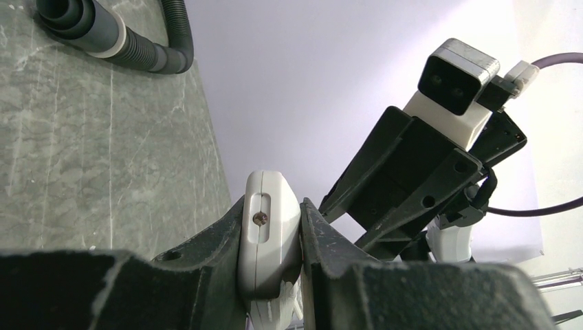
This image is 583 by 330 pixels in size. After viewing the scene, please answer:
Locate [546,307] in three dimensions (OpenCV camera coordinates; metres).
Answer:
(0.030, 0.016, 0.034)

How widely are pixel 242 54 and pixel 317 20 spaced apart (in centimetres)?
22.7

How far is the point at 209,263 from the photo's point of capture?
7.1cm

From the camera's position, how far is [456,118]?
0.730 ft

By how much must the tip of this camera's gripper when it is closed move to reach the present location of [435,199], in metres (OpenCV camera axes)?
(0.107, 0.005, 0.056)

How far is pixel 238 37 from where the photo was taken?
0.814 m

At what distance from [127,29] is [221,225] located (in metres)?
0.351

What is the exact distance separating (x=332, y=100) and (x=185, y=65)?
15.80 inches

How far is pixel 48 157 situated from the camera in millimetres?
258

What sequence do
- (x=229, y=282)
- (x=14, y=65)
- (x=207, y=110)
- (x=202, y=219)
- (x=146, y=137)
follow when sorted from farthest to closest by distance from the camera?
1. (x=207, y=110)
2. (x=202, y=219)
3. (x=146, y=137)
4. (x=14, y=65)
5. (x=229, y=282)

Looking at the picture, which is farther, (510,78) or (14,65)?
(14,65)

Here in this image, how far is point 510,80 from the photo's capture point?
202mm

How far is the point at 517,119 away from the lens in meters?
0.851

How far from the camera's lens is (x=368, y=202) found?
0.254 meters

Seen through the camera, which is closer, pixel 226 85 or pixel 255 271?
pixel 255 271

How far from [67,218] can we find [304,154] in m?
0.612

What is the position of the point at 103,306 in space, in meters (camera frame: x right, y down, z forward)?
(-0.021, 0.016, 0.033)

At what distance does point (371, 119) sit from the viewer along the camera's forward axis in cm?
81.2

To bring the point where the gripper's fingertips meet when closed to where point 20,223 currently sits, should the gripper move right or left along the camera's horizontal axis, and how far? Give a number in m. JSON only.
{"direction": "left", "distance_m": 0.198}

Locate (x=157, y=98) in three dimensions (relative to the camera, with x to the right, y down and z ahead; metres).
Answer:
(-0.226, -0.115, 0.499)

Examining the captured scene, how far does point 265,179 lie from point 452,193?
154 millimetres

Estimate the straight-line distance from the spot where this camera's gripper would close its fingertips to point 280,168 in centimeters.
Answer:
67.4

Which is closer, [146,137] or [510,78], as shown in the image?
[510,78]

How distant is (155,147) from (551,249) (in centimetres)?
115.3

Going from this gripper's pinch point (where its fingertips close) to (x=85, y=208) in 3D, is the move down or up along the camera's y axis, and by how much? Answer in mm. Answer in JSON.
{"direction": "down", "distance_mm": 23}

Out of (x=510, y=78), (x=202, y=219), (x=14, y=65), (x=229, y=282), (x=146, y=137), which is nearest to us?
(x=229, y=282)

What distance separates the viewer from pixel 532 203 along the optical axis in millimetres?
883
